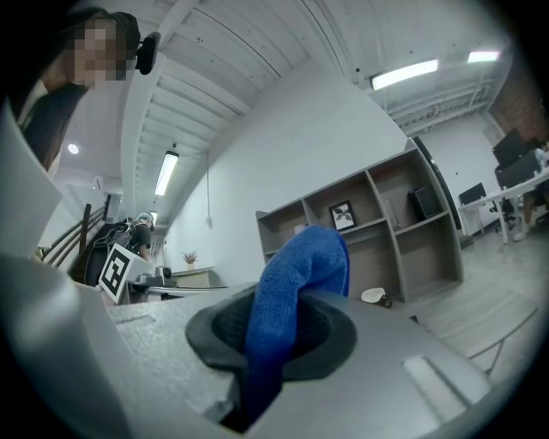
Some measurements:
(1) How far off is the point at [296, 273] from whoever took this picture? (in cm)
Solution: 8.1 centimeters, roughly.
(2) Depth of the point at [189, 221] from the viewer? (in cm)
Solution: About 213.0 centimeters.
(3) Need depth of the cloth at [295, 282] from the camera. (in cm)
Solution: The camera is 7.9 centimeters from the cloth at [295, 282].
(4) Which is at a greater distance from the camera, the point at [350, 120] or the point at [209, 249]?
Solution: It's the point at [209, 249].
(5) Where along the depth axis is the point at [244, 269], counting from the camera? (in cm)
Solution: Looks like 109.5 centimeters.
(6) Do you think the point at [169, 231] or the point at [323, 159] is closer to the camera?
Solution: That would be the point at [323, 159].
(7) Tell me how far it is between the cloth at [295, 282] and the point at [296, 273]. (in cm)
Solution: Looks like 0.6 centimeters.
